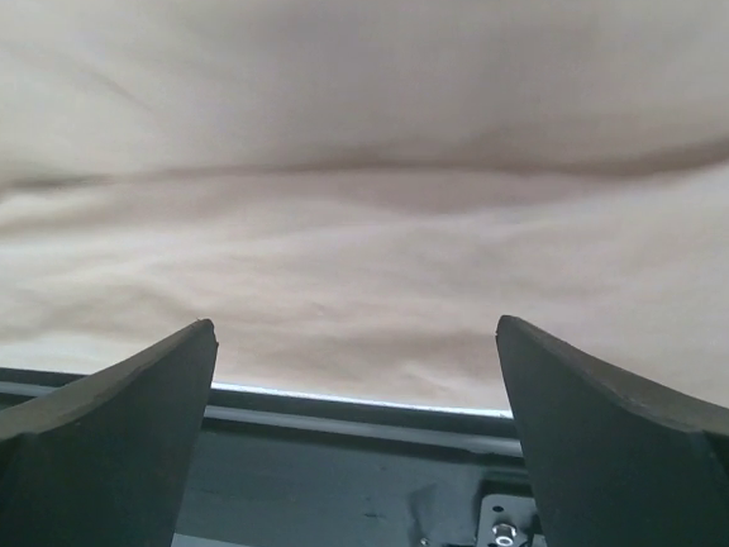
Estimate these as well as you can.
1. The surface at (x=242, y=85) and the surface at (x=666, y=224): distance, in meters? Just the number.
0.171
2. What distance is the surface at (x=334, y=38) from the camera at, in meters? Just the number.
0.173
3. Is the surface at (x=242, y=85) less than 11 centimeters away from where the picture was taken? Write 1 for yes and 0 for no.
0
